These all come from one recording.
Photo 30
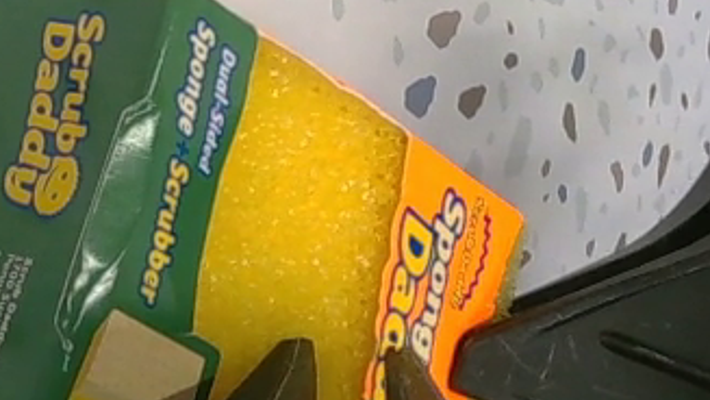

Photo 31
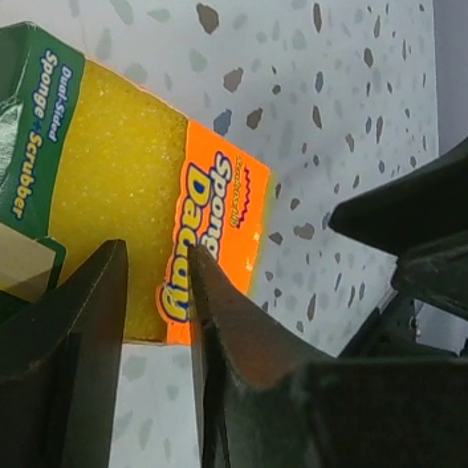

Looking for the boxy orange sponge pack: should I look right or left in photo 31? left
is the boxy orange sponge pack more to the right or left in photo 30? left
